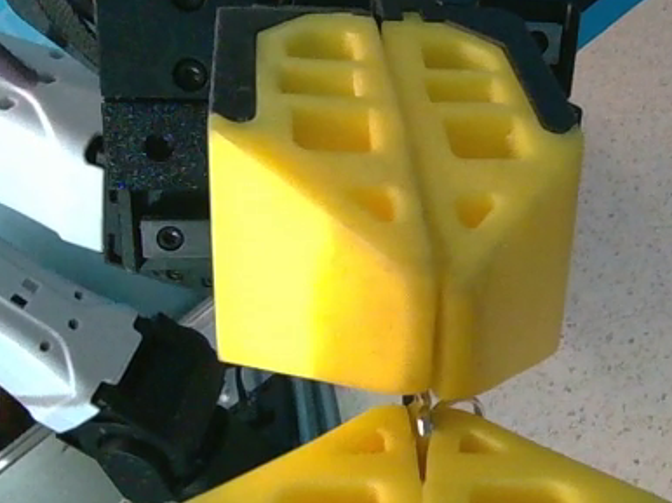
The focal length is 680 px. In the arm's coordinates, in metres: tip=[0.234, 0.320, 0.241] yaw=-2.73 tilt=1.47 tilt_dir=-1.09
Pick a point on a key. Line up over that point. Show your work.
Key: pixel (422, 429)
Where the gripper would land: (423, 446)
Error right in the image ≈ 0.006 m
Error up in the image ≈ -0.006 m (as if seen from straight overhead; perspective puts the point's pixel above the landing spot)
Image right, in the arm's axes = (cos(yaw), sin(yaw)) = (cos(-2.73), sin(-2.73)) = (-0.916, -0.400)
Image up, in the arm's axes = (-sin(yaw), cos(yaw)) = (0.400, -0.916)
Move = error right × image right + error up × image up = 0.006 × (-0.916, -0.400) + (-0.006) × (0.400, -0.916) = (-0.008, 0.003) m
New position = tip + move = (0.234, 0.320) + (-0.008, 0.003) = (0.226, 0.323) m
Distance to move = √((-0.008)² + 0.003²) = 0.009 m
Lined up before moving (within 0.02 m)? 0.009 < 0.02, so yes
